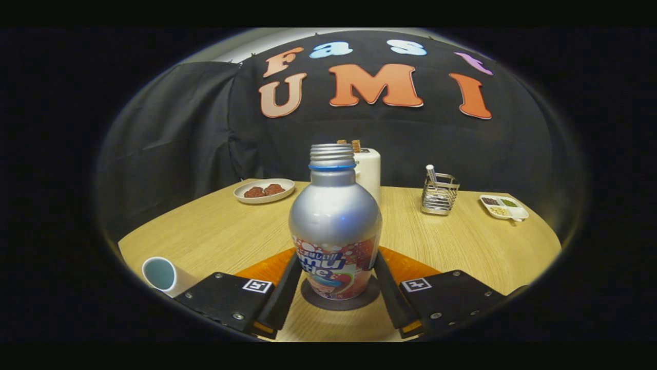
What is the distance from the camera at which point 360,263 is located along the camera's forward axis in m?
0.104

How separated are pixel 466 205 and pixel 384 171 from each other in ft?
1.179

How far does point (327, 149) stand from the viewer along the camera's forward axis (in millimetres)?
94

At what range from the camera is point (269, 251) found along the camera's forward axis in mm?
228

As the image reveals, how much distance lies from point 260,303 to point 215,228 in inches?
12.24

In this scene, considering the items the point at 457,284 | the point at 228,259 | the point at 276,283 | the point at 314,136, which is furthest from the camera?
the point at 314,136

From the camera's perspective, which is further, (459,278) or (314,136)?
(314,136)

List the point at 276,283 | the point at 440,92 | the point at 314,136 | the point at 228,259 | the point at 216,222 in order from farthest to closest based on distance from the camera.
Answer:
the point at 314,136 > the point at 440,92 > the point at 216,222 > the point at 228,259 > the point at 276,283

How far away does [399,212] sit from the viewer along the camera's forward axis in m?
0.344

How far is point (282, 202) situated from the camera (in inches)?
15.93

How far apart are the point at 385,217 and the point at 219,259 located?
315 millimetres

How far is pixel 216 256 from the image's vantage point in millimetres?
202

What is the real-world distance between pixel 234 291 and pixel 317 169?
0.093m

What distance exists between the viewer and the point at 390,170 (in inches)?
24.70

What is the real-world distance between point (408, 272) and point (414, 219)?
24.7 cm

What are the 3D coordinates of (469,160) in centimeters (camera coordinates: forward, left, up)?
(49.0, -53.0, 14.0)

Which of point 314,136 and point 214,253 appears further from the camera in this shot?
point 314,136

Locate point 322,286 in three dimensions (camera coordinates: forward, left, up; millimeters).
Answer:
(117, 10, -89)

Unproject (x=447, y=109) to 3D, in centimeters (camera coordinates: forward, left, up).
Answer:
(44.2, -41.7, 34.7)

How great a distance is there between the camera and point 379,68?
45.0 cm

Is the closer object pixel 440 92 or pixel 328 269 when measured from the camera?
pixel 328 269

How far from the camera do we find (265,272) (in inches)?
3.79

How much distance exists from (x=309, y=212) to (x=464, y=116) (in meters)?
0.691
